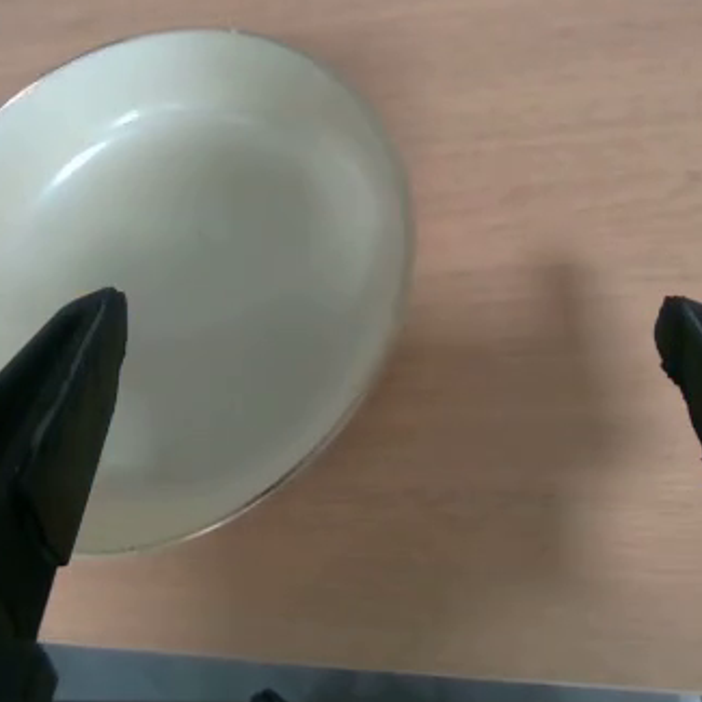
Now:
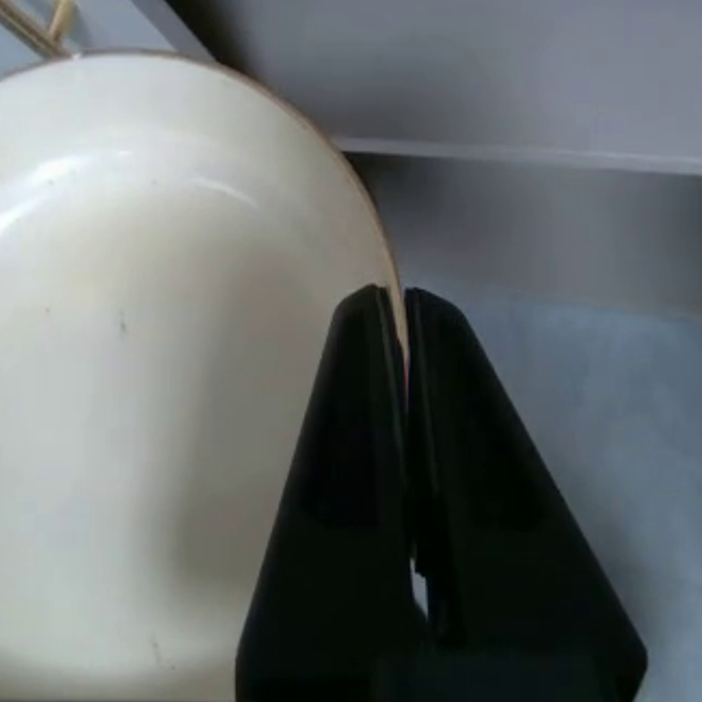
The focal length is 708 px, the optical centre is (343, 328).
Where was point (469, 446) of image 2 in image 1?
on the gripper
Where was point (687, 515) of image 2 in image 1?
out of view
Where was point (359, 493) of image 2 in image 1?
on the gripper
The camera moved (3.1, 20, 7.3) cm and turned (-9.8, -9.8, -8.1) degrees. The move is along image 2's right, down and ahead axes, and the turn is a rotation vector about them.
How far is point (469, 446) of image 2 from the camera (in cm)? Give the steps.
Match in image 1: it moves with the camera, so can't triangulate
Estimated depth ≈ 8.5 cm
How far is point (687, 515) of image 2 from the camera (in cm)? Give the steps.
Match in image 1: out of view, so can't triangulate
Estimated depth ≈ 69.7 cm
